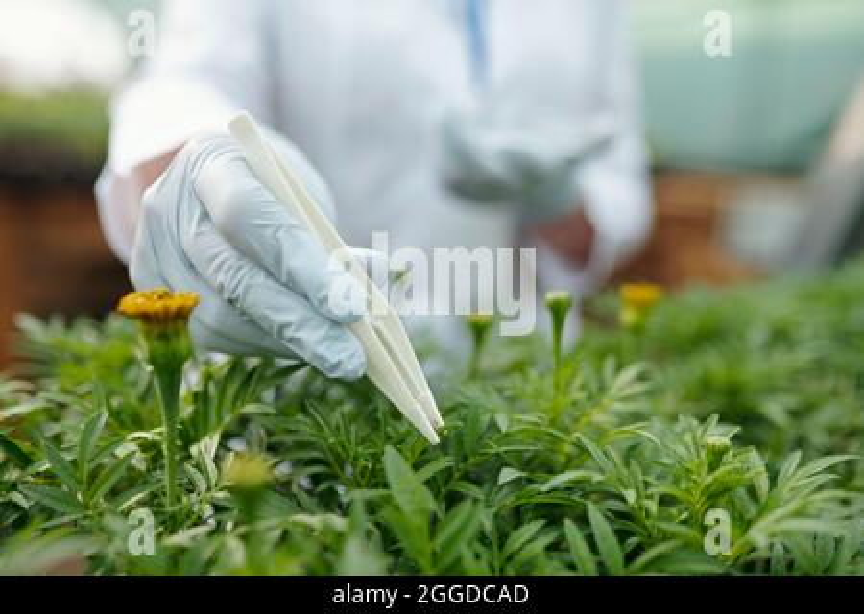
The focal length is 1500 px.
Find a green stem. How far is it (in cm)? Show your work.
Location: (169, 426)
Endpoints: (168, 373), (171, 505)
Apparent span = √((171 − 168)² + (505 − 373)²) = 132 px
Physical span ≈ 4.3 cm
Depth = focal length × physical span ÷ apparent span = 1500 × 4.3 ÷ 132 = 48.9 cm
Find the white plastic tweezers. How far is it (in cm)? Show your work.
Location: (379, 315)
Endpoints: (240, 116), (436, 442)
Apparent span = √((436 − 240)² + (442 − 116)²) = 380 px
Physical span ≈ 13.3 cm
Depth = focal length × physical span ÷ apparent span = 1500 × 13.3 ÷ 380 = 52.5 cm
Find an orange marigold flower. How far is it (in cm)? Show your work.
Location: (158, 306)
Endpoints: (118, 307), (196, 306)
Apparent span = √((196 − 118)² + (307 − 306)²) = 78 px
Physical span ≈ 2.5 cm
Depth = focal length × physical span ÷ apparent span = 1500 × 2.5 ÷ 78 = 48.1 cm
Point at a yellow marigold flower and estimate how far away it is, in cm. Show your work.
Location: (164, 359)
Endpoints: (158, 288), (175, 501)
Apparent span = √((175 − 158)² + (501 − 288)²) = 214 px
Physical span ≈ 6.7 cm
Depth = focal length × physical span ÷ apparent span = 1500 × 6.7 ÷ 214 = 47.0 cm
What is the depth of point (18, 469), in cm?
51.7
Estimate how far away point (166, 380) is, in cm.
48.0
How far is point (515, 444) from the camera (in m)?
0.520
